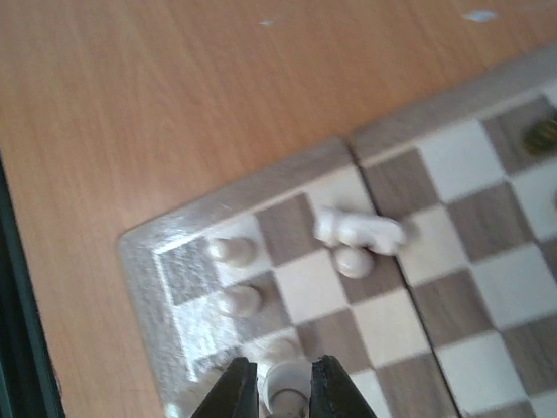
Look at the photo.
I'd like the distance from the camera to the pawn at 234,252. Answer in inches. Answer in a sentence.
Relative to the camera, the pawn at 234,252 sits at a depth of 7.4 inches.
will need to grip the pawn at 234,252, how wide is it
Answer in inches. Answer in a sentence.
Width-wise, the pawn at 234,252 comes in at 0.5 inches.
